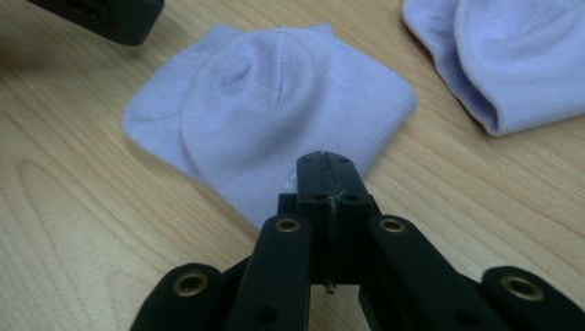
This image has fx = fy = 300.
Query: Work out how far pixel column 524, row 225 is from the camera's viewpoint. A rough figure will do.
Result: Maybe 0.11m.
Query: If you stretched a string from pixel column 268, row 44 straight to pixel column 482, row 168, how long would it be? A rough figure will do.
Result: roughly 0.10m
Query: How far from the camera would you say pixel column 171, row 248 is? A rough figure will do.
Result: Close to 0.10m.
